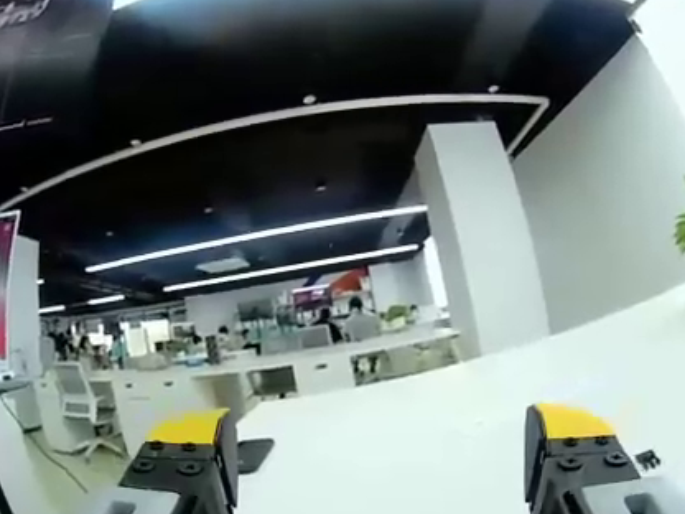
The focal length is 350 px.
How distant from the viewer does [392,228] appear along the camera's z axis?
15.383 feet

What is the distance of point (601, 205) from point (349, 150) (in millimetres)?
2317

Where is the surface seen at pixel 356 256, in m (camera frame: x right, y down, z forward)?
(0.186, -0.010, 4.647)

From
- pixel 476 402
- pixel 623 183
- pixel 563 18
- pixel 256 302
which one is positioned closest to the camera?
pixel 476 402

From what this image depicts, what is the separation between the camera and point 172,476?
69 millimetres

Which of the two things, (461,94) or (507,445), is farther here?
(461,94)

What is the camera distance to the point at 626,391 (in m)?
0.360

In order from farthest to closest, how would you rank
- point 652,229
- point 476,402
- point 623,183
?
1. point 623,183
2. point 652,229
3. point 476,402

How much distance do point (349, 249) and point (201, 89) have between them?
3.018 m

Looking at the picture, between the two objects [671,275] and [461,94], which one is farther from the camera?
[461,94]

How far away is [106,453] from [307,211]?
3.509m

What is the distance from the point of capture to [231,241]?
4.508 m

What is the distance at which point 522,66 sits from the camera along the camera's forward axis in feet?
6.978

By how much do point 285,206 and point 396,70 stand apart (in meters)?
2.262

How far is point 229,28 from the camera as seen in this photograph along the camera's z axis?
5.343 feet

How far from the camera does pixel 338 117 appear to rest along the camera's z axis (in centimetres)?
265.3

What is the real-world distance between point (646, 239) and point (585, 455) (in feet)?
9.090

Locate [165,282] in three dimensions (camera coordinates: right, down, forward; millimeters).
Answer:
(-2818, 405, 5023)

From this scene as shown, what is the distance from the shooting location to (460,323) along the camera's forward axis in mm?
2820

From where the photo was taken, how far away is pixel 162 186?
3.096m

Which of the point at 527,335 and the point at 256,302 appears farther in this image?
the point at 256,302

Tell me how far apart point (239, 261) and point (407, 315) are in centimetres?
244.7

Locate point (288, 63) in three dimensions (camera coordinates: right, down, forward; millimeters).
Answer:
(-370, -1252, 2003)
